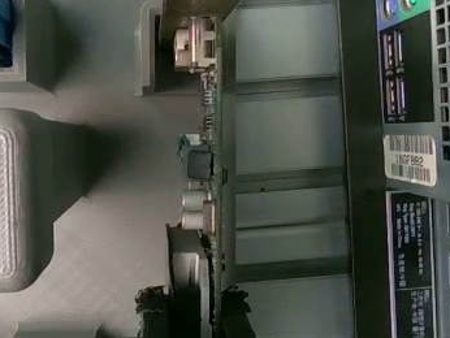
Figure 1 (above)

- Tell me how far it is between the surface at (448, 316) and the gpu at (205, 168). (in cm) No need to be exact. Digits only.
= 13
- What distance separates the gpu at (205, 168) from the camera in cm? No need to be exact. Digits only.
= 15
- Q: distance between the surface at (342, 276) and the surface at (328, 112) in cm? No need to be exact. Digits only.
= 7
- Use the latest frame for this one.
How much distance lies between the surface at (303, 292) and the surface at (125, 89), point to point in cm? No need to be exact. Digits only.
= 12
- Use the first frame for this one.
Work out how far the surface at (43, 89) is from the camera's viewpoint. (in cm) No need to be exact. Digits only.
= 20
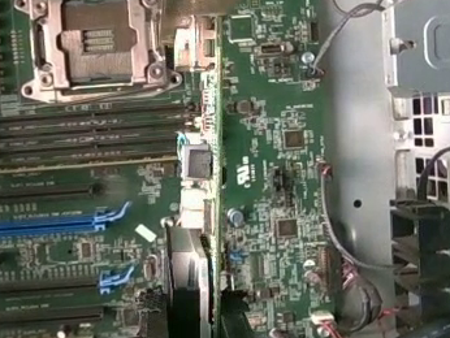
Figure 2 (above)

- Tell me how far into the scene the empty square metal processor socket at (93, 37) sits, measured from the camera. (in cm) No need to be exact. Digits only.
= 32
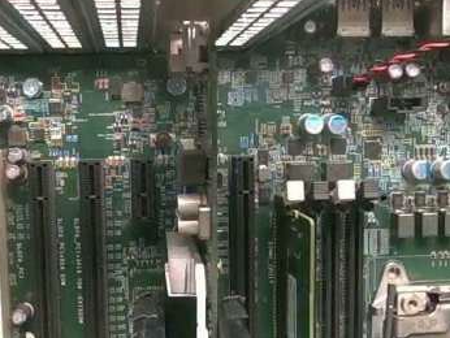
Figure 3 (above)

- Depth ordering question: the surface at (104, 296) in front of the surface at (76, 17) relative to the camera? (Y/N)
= N
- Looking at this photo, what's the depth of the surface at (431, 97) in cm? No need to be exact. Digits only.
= 23
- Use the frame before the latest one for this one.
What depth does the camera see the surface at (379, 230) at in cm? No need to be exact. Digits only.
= 37
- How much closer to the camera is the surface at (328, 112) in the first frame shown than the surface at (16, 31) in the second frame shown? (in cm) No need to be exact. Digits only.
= 8
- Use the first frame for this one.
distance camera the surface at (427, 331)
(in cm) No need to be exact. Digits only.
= 22
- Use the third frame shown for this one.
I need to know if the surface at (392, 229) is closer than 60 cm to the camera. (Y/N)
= Y
